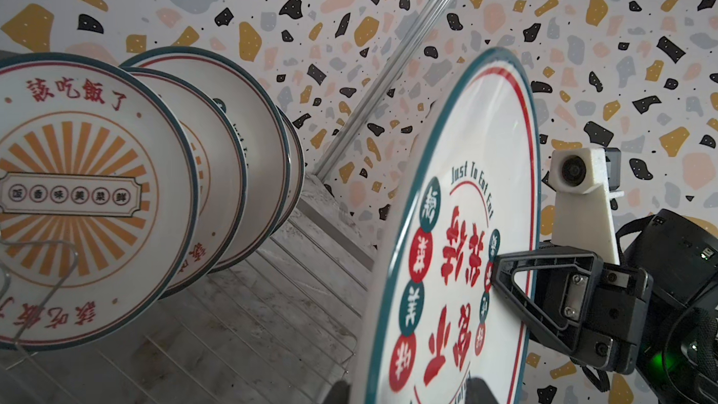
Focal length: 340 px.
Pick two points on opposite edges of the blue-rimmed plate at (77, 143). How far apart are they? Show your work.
Physical span ≈ 18.0 cm
Edges: (59, 54), (59, 347)
Apparent span = 347 − 54 = 293 px
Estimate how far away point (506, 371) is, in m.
0.219
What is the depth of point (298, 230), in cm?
60.8
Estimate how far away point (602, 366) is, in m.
0.215
